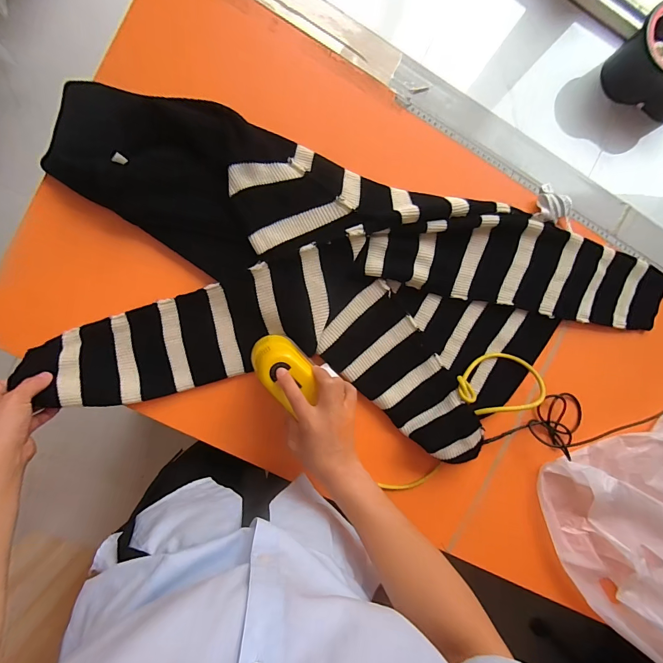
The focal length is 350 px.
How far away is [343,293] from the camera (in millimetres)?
523

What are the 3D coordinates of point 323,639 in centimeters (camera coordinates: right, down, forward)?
(-0.5, 20.1, 22.1)

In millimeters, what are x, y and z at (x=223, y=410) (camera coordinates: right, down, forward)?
(-157, 115, 508)

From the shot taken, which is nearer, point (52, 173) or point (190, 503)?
point (190, 503)

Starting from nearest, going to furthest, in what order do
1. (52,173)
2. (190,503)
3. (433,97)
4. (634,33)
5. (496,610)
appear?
(190,503), (52,173), (433,97), (634,33), (496,610)

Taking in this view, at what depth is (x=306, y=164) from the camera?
512 millimetres

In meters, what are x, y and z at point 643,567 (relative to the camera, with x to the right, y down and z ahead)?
(0.537, 0.407, 0.583)

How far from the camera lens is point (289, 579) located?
10.53 inches

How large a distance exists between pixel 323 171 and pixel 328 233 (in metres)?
0.09

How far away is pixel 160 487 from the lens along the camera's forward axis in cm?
49.2

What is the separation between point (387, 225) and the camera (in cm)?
51.7

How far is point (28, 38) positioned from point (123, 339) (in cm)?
134.0

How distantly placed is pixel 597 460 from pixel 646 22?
4.931ft

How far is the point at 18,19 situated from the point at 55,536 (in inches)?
63.81

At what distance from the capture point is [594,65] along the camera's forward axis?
56.60 inches

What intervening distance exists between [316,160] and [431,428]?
0.43 metres

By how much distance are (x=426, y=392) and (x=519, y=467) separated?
9.06 inches

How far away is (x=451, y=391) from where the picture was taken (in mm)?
542

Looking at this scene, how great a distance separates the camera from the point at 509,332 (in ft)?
1.86

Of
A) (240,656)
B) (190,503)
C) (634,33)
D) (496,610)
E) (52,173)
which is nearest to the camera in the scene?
(240,656)

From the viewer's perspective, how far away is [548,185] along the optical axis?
569 millimetres

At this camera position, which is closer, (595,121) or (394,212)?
(394,212)
